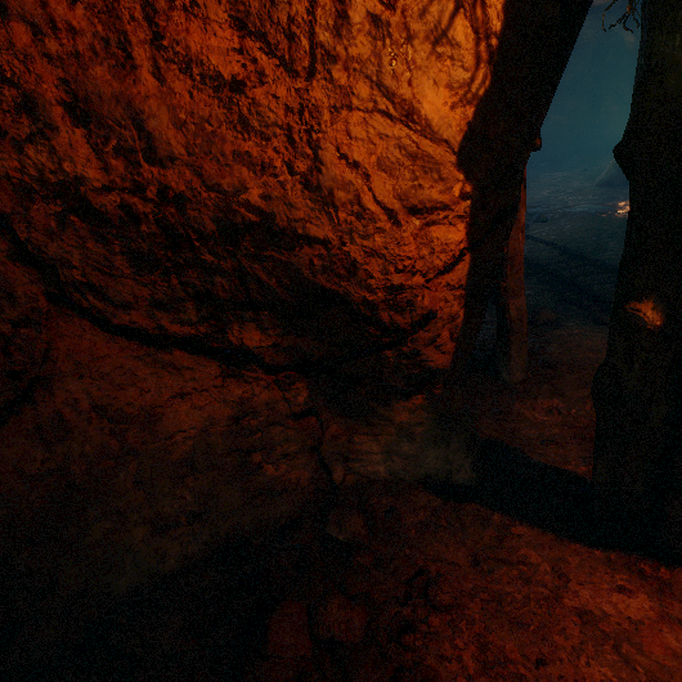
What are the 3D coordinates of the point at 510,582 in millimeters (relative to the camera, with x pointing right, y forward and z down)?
(932, 2445, 1330)

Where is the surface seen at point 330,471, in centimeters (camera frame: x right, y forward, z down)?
(-9, 311, 95)

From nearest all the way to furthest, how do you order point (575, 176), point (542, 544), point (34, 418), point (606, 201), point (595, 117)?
point (34, 418), point (542, 544), point (606, 201), point (575, 176), point (595, 117)

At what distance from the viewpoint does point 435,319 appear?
2340mm

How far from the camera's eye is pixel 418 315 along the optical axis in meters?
2.27

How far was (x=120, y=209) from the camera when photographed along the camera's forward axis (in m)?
1.73

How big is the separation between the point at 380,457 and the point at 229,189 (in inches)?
88.3

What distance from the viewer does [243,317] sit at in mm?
2197

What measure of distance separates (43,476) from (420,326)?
2.17 m

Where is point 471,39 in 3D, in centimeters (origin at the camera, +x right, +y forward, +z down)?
(56, 171, -130)

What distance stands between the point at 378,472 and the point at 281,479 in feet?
2.68

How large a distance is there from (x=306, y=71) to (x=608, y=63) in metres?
25.0

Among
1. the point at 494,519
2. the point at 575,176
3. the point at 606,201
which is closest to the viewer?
the point at 494,519

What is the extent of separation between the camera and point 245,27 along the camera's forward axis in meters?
1.51

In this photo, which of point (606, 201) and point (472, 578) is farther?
point (606, 201)

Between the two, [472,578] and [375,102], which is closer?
[375,102]

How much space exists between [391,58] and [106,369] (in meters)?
2.05

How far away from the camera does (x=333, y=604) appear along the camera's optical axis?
7.15 ft

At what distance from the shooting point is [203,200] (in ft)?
5.86

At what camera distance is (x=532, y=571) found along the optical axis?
8.24ft

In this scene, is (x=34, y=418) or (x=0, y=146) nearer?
(x=0, y=146)

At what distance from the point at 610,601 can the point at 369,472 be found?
5.09 feet

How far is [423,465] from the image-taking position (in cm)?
317
